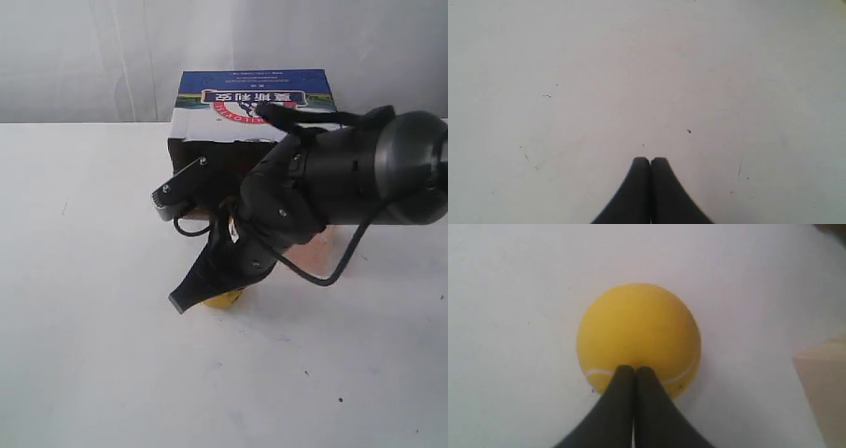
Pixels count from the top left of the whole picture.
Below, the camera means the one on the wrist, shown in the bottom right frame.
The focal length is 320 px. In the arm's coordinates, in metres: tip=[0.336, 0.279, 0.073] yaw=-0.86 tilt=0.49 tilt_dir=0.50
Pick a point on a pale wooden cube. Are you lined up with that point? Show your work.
Pale wooden cube: at (823, 385)
Spot straight below the gripper: (620, 376)
Gap right in the picture: about 0.109 m
Gap up in the picture: about -0.003 m
Picture right, in the arm's axes = (cos(yaw), sin(yaw)) = (cos(-0.86), sin(-0.86)) = (0.652, -0.758)
Picture up, in the arm's axes = (-sin(yaw), cos(yaw)) = (0.758, 0.652)
Move = gap right * picture right + gap up * picture up = 0.109 * (0.652, -0.758) + (-0.003) * (0.758, 0.652) = (0.069, -0.085) m
New position = tip + move = (0.336, 0.279) + (0.069, -0.085) = (0.405, 0.194) m
Distance to move = sqrt(0.069^2 + (-0.085)^2) = 0.109 m
Lined up (within 0.02 m)? 0.109 >= 0.02, so no
